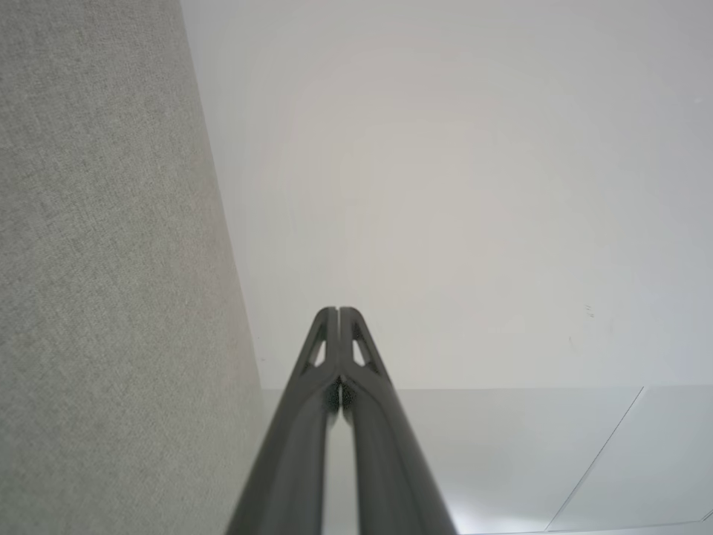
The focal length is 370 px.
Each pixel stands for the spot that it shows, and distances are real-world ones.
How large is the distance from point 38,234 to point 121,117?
9.5 cm

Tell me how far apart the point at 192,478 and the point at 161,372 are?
0.117 meters

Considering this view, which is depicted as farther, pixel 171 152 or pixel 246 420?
pixel 246 420

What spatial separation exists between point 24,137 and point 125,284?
93 mm

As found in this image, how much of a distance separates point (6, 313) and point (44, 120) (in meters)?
0.087

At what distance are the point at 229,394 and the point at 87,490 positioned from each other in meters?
0.213

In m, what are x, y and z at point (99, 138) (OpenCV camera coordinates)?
(-0.141, -0.071, 0.188)

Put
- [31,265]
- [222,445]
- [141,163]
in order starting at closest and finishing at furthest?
[31,265]
[141,163]
[222,445]

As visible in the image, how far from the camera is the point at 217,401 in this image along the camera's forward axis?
0.361 m

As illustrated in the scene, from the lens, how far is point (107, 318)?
19.4cm

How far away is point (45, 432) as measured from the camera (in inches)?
6.11

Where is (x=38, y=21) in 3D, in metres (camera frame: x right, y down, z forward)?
(-0.144, -0.111, 0.148)

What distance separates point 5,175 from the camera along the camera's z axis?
0.135 m

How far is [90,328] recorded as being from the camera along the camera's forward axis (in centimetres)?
18.1

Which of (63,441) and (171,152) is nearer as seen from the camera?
(63,441)

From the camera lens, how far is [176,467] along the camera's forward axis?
0.273 meters

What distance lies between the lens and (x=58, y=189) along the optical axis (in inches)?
6.33

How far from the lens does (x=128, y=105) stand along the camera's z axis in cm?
21.5

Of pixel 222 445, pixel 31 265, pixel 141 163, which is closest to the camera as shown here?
pixel 31 265

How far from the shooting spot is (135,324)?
0.220m

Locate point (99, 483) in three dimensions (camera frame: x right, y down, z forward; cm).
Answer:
(-14.0, 11.8, 19.1)

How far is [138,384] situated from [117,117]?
0.164 metres

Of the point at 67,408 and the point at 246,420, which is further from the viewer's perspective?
the point at 246,420
